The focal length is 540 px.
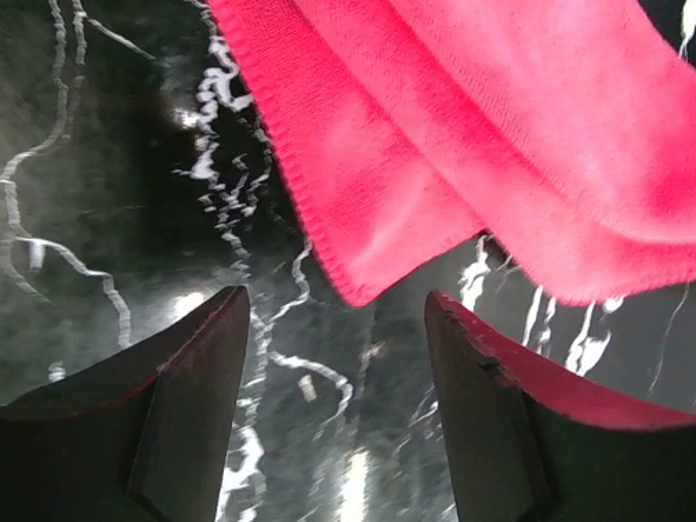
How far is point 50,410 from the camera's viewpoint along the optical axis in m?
0.063

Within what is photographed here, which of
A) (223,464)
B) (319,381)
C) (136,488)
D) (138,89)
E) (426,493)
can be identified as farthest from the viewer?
(426,493)

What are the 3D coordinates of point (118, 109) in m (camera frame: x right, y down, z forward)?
(-0.064, -0.042, 0.147)

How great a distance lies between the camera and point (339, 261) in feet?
0.594

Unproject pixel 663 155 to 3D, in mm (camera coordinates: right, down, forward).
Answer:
(113, -38, 190)

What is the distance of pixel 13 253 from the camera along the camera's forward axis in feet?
0.489

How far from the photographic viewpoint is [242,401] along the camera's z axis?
19.3 centimetres

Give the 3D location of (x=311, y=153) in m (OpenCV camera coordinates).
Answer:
(-0.011, -0.034, 0.168)

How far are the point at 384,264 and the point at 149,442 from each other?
121 mm

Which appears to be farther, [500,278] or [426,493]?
[426,493]

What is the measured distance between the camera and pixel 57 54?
13.7 cm

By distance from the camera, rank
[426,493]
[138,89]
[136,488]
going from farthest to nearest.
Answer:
[426,493]
[138,89]
[136,488]

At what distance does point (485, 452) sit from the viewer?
9.1 cm

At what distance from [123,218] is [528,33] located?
136 mm

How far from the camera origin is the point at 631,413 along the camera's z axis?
0.070 metres

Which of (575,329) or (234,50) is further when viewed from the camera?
(575,329)

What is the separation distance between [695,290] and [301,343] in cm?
20.9

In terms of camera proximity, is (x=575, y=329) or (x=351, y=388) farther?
(x=575, y=329)

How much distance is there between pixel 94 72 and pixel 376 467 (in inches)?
7.14

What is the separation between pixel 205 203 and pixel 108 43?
52 millimetres

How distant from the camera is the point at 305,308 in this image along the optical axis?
0.626ft

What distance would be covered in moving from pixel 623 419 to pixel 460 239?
135mm

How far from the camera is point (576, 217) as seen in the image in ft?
0.620
